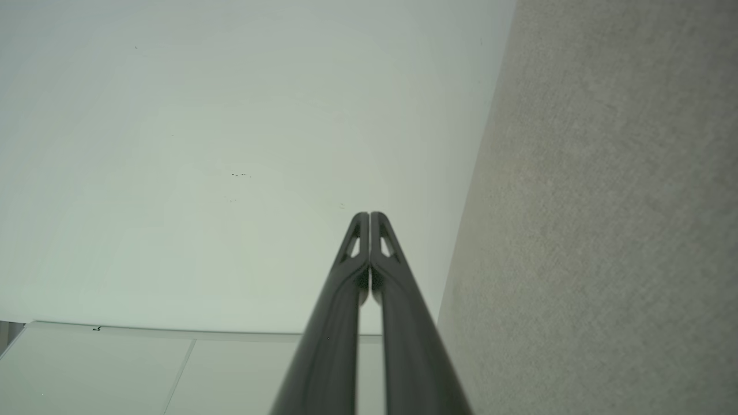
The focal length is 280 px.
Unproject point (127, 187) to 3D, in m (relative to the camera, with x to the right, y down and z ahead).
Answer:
(-0.588, -0.041, 0.666)

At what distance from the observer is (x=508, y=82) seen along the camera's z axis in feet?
0.99

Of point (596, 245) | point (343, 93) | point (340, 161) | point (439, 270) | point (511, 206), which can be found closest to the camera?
point (596, 245)

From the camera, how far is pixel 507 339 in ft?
0.94

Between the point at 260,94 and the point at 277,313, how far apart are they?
2.075 ft

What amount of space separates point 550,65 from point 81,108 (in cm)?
85.0

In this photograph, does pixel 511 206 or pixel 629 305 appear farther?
pixel 511 206

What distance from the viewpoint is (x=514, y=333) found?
27.3cm

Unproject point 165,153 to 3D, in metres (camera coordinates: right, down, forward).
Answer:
(-0.456, -0.114, 0.620)

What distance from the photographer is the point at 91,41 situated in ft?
1.72

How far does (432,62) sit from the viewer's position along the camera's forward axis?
20.67 inches

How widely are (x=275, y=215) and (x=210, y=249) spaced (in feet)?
0.75

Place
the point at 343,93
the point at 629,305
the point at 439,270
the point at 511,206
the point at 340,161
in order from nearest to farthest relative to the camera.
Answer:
the point at 629,305 → the point at 511,206 → the point at 343,93 → the point at 340,161 → the point at 439,270

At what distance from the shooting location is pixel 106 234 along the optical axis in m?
0.74

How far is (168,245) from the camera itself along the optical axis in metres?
0.76

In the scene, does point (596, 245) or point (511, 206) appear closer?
point (596, 245)

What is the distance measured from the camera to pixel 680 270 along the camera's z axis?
4.94 inches

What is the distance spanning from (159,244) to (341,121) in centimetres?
61.3

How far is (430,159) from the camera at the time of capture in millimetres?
641

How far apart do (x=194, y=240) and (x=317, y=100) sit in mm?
509

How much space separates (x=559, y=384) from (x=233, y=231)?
28.43 inches

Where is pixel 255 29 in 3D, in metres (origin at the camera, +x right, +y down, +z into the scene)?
(-0.208, -0.321, 0.508)

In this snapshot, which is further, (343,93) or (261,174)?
(261,174)
